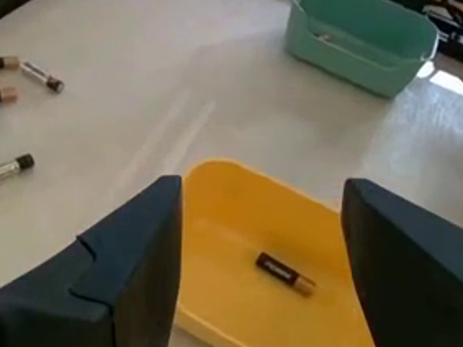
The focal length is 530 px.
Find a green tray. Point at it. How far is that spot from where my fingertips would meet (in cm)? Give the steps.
Where the fingertips would meet: at (248, 203), depth ≈ 11.0 cm
Green tray: at (359, 35), depth ≈ 62.9 cm
Forward = object depth - fingertip depth = 62.9 - 11.0 = 51.9 cm
Right of the fingertips ≈ 18.0 cm
Down from the fingertips ≈ -10.8 cm
Total distance = sqrt(forward^2 + right^2 + down^2) = sqrt(51.9^2 + 18.0^2 + (-10.8)^2) = 56.0 cm
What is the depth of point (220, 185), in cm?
37.1
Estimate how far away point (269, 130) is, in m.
0.487
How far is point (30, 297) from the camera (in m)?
0.060
